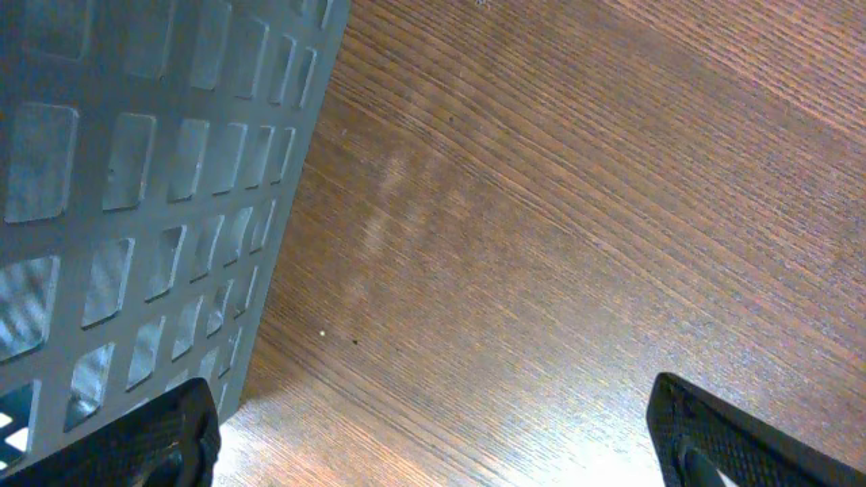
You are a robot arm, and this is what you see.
Question: Please report the distance between the fingertips and the grey basket located at column 164, row 92.
a) 21.5 centimeters
b) 10.4 centimeters
Answer: b

